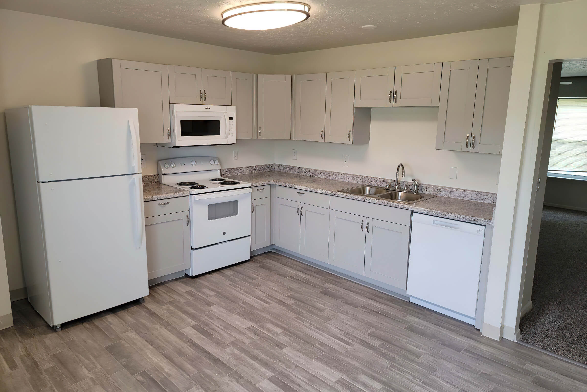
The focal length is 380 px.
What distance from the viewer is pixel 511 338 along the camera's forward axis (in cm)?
288

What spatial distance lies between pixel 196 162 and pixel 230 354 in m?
2.34

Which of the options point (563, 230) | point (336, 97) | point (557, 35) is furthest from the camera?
point (563, 230)

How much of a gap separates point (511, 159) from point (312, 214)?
201cm

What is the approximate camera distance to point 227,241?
409 centimetres

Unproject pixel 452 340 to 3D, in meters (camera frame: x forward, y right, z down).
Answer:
(2.87, 1.20, 1.08)

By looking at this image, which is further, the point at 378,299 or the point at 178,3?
the point at 378,299

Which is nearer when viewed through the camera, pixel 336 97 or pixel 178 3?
pixel 178 3

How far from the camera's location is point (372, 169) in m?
4.24

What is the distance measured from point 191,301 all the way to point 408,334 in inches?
73.1

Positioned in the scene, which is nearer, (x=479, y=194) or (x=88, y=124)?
(x=88, y=124)

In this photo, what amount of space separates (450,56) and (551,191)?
19.0 ft

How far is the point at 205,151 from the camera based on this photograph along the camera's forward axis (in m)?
4.47

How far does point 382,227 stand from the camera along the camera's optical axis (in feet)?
11.5

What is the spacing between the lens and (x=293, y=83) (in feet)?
14.8

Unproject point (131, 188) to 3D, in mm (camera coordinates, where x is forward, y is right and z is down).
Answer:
(3074, -1308, -64)

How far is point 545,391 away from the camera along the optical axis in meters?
2.33

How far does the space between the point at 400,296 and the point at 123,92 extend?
313 centimetres

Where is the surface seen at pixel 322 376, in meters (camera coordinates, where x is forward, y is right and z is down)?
(2.42, 0.19, 1.15)

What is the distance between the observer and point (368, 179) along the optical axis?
14.0ft

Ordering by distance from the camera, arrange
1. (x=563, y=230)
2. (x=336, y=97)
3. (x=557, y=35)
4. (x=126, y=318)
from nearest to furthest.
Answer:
(x=557, y=35) < (x=126, y=318) < (x=336, y=97) < (x=563, y=230)

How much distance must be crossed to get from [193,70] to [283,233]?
203 centimetres

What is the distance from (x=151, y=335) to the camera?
2852 mm
